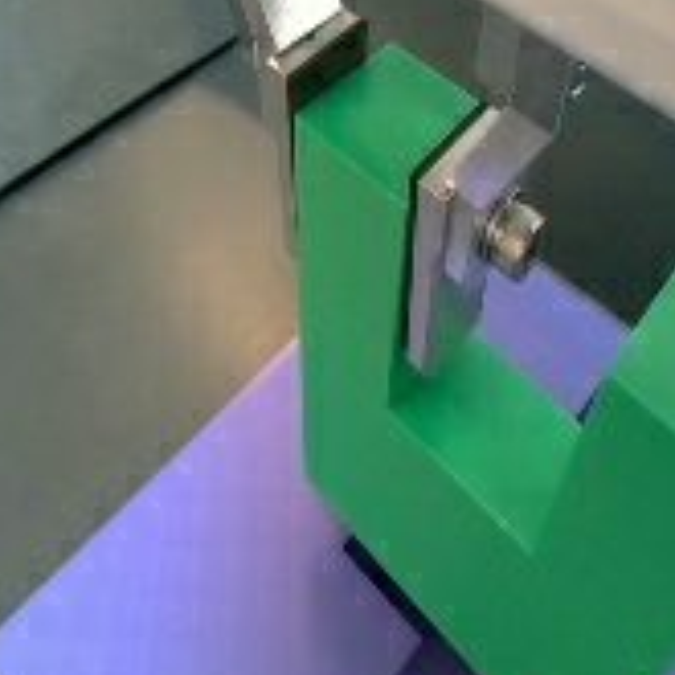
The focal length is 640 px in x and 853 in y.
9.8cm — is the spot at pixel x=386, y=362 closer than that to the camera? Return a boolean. False
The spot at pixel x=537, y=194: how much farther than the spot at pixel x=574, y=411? Close to 11.7cm.
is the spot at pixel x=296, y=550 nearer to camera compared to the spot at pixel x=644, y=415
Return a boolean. False
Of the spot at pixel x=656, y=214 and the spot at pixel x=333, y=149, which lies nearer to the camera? Going with the spot at pixel x=333, y=149.
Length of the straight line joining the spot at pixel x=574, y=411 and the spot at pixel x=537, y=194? roughly 14.2cm
